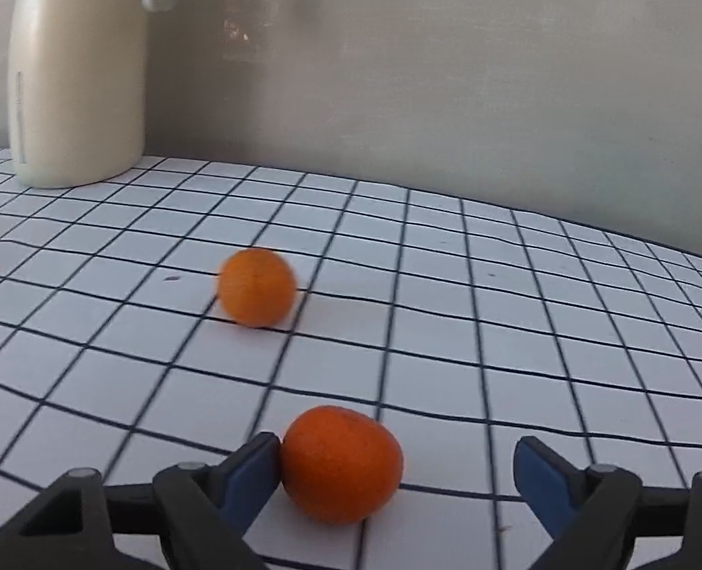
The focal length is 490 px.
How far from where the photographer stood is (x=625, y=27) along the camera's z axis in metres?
0.387

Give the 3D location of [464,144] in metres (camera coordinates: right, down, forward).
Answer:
(0.108, -0.139, 0.471)

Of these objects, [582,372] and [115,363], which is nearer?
[115,363]

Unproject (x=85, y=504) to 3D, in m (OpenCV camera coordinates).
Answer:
(-0.045, 0.035, 0.070)

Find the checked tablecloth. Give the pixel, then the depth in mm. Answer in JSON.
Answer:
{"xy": [547, 354], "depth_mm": 217}

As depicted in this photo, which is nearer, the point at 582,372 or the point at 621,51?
the point at 582,372

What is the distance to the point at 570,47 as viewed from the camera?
0.409 meters

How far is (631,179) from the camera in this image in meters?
0.454

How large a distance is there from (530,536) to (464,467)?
0.032 m

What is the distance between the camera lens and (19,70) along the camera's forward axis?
1.125 ft

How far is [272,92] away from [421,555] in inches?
17.85

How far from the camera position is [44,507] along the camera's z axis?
2.73 inches

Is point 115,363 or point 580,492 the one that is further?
point 115,363

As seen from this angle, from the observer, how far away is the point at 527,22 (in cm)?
40.6

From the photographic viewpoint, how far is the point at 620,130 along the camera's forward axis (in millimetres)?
434

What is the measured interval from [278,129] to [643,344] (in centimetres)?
39.3

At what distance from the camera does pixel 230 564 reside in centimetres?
6.0

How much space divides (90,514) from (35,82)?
420 millimetres

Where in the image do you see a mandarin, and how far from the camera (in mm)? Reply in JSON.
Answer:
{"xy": [341, 463], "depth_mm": 119}
